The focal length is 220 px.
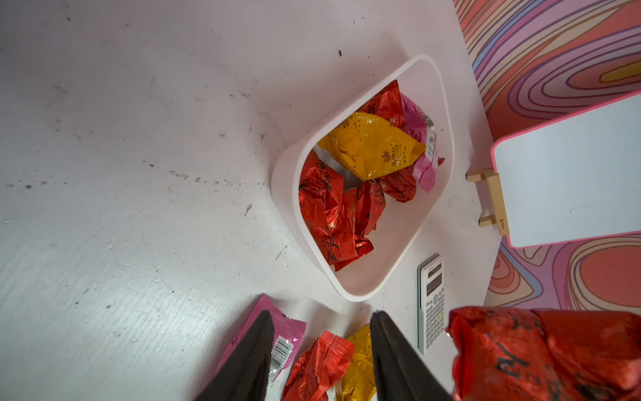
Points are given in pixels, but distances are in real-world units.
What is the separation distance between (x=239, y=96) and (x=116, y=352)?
7.83 inches

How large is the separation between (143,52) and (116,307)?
0.16m

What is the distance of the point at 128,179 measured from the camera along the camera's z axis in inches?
5.97

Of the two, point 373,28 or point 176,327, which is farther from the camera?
point 373,28

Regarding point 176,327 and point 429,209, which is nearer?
point 176,327

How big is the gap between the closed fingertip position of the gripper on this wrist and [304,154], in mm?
101

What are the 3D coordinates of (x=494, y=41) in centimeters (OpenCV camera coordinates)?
(34.0, -28.6, 43.8)

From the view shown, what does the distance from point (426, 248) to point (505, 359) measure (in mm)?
327

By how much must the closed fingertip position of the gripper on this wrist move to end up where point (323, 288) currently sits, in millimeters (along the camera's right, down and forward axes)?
(3, 53, 176)

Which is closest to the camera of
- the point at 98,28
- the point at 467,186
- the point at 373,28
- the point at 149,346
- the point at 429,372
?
the point at 429,372

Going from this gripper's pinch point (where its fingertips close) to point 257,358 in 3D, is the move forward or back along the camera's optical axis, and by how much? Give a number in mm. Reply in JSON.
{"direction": "back", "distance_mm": 22}

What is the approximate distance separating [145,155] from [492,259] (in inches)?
33.75

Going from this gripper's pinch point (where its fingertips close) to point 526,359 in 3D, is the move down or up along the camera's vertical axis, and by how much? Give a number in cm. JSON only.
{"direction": "down", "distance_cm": 2.2}

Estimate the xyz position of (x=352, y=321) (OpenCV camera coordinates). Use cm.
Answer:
(4.4, 16.1, 31.1)

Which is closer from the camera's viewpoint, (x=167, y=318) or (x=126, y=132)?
(x=126, y=132)

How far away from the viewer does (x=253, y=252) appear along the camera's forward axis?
0.694ft

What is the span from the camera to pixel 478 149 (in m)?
0.52

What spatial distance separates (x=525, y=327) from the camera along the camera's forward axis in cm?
10.9

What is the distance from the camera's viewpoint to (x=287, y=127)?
219mm

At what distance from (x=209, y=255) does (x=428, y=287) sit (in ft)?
1.25

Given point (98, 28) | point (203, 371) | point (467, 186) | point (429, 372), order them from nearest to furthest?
point (429, 372) → point (98, 28) → point (203, 371) → point (467, 186)

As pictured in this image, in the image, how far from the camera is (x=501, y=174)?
460mm

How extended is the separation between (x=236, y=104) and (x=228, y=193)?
7.0 centimetres

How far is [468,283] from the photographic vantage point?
570 millimetres

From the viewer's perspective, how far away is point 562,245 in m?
0.69

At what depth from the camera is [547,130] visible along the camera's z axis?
1.284 ft

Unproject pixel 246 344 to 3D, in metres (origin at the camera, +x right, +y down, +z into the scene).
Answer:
(-0.024, 0.045, 0.073)
